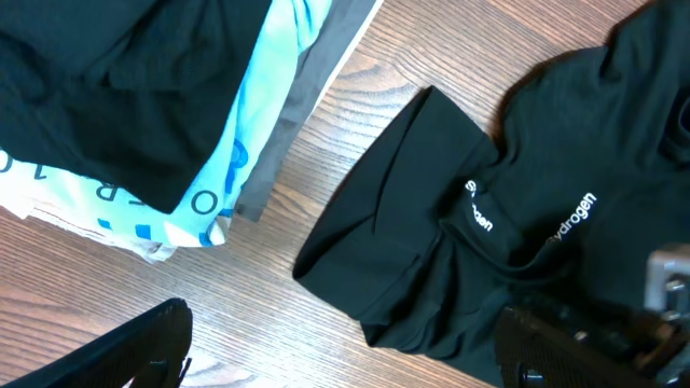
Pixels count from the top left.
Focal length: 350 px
How long would a straight line from the spot at 211,30 to the spot at 28,185 be (m)? Leave out the unit. -> 0.131
How long would a straight line from the spot at 646,224 to the spot at 465,77 be (m)? Leave out the unit. -> 0.232
How long would a straight line from the spot at 404,151 to the spot at 464,329 be (m)? Leave out the unit. -> 0.158
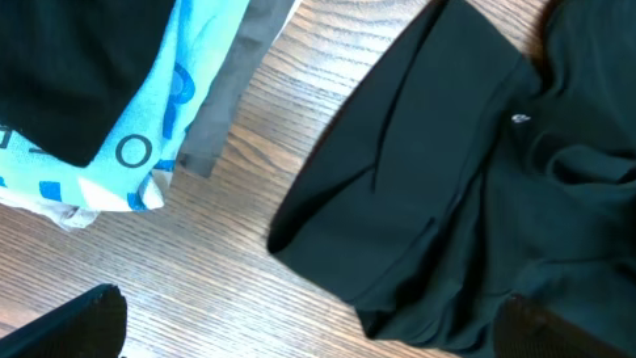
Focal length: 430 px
How long would a straight line from the spot at 41,171 to the spot at 374,336 be (m)? Leave out the unit. -> 0.227
How long would a straight line from the spot at 274,75 to the spot at 365,109 be (m)? Leave out the unit. -> 0.059
How long would a straight line from the spot at 4,95 to the spot at 272,189 be (m)? Leave out the unit. -> 0.153
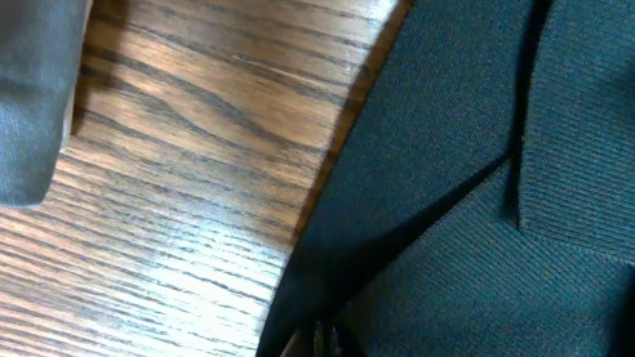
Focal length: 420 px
How long would a straight line from the spot at 603,97 to the spot at 161,52 be (m)? Leave out the unit. -> 0.103
How long would a straight line from the spot at 409,120 to the spot at 163,79 be (m)? Leave out the unit. -> 0.057
How long would a straight line from the spot at 287,289 to the spot at 407,248 be (m)? Leave out the unit. -> 0.033
